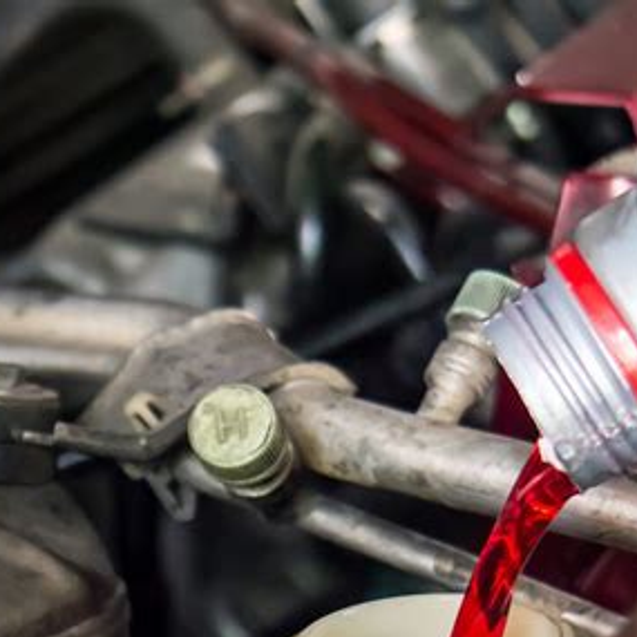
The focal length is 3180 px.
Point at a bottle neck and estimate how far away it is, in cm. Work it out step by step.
Pixel: (575, 381)
Edges: (526, 291), (626, 472)
Apparent span = sqrt((626 - 526)^2 + (472 - 291)^2) = 207 px
Actual span: about 3.7 cm
Depth = focal length * actual span / apparent span = 3180 * 3.7 / 207 = 56.8 cm
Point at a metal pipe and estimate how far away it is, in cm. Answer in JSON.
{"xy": [461, 466], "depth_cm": 67.0}
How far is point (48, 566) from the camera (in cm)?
69.3
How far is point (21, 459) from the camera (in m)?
0.726
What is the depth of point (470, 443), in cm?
67.3
